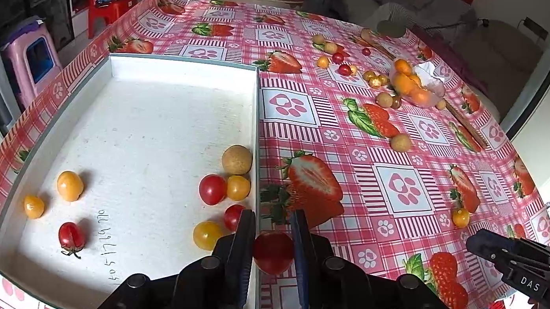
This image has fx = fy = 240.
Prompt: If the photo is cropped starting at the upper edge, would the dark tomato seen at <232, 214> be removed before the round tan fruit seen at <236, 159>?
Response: No

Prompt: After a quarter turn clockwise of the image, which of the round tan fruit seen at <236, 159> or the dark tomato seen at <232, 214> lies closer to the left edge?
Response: The dark tomato

